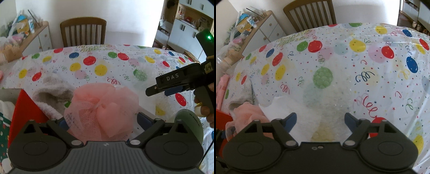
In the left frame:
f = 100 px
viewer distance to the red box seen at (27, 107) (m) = 0.107
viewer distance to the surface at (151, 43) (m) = 1.162
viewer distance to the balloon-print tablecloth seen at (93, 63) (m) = 0.314
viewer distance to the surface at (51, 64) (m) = 0.305
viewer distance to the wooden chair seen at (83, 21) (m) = 0.762
